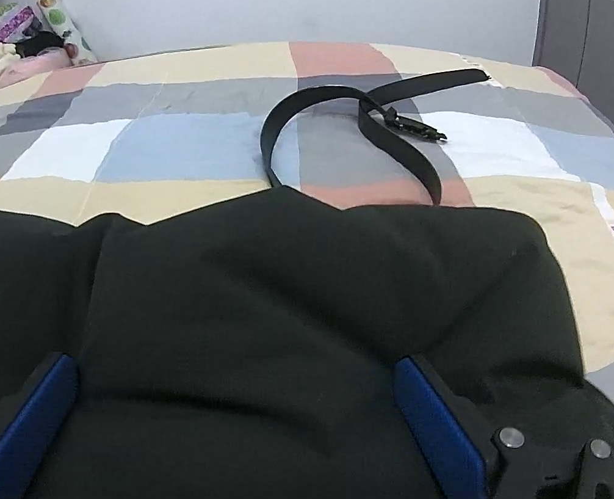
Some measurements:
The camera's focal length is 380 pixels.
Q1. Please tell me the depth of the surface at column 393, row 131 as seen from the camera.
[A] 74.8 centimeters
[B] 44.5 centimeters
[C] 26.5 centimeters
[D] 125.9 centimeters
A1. [B] 44.5 centimeters

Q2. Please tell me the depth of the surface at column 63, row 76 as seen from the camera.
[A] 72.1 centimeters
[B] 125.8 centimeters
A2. [A] 72.1 centimeters

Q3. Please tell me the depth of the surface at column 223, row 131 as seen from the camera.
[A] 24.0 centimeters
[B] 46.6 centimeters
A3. [B] 46.6 centimeters

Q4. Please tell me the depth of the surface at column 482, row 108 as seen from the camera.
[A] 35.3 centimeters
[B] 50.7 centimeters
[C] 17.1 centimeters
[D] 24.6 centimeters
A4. [B] 50.7 centimeters

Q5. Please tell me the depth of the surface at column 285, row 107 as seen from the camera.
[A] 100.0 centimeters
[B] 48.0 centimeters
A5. [B] 48.0 centimeters

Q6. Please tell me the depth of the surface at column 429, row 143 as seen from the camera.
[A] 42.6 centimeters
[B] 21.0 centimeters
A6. [A] 42.6 centimeters

